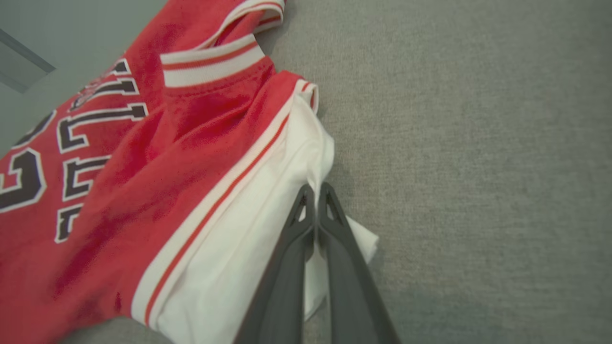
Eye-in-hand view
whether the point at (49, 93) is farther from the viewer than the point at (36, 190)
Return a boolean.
True

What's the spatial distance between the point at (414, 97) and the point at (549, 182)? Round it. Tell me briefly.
3 inches or so.

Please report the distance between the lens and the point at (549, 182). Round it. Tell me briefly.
Depth: 4 inches.

